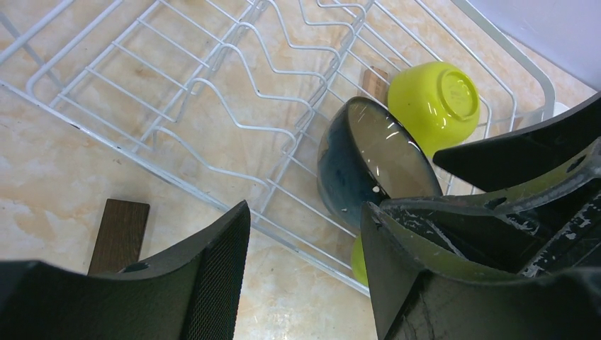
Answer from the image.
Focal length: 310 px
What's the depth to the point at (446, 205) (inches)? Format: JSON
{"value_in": 6.0}
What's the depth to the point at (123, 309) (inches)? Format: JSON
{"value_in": 2.0}
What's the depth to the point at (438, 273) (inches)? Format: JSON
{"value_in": 2.6}
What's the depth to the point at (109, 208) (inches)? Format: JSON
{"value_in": 8.9}
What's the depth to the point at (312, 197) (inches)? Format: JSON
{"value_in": 12.3}
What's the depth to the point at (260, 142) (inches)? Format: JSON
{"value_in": 11.9}
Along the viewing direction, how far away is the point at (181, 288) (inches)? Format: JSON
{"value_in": 2.6}
